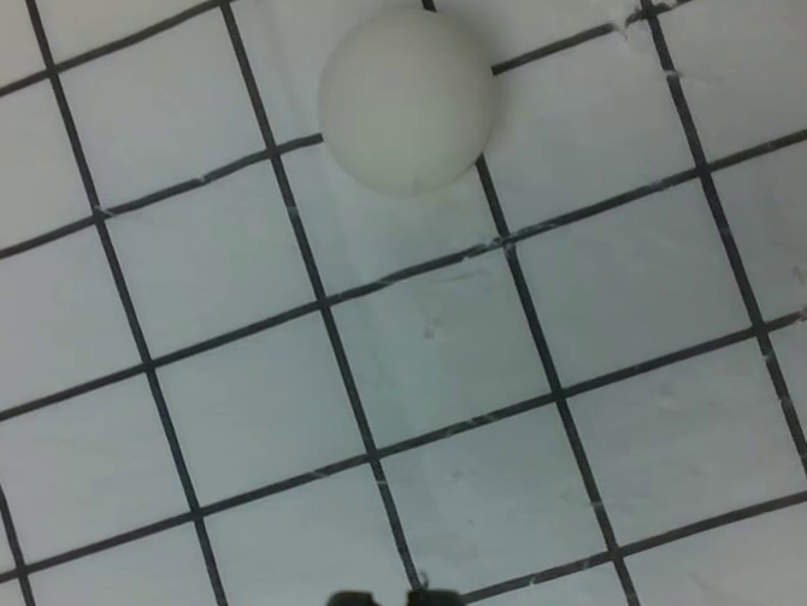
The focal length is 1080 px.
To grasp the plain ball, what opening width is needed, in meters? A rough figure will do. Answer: 0.04 meters
